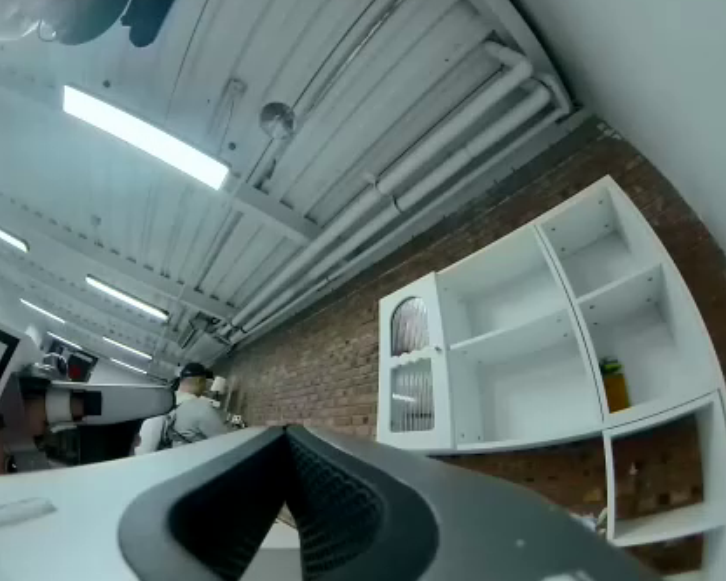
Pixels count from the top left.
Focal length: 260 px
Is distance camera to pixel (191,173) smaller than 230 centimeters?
Yes.
